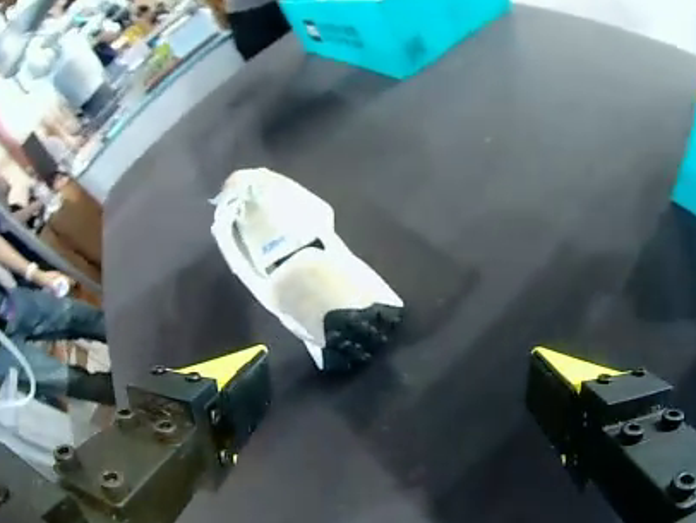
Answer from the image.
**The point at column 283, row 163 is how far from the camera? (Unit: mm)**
approx. 514 mm

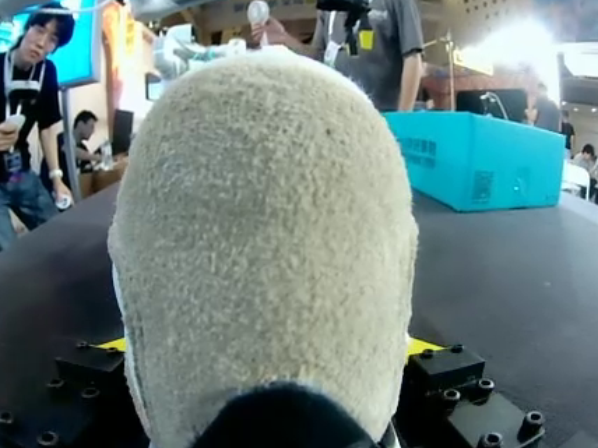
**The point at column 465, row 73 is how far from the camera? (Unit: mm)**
approx. 4465 mm

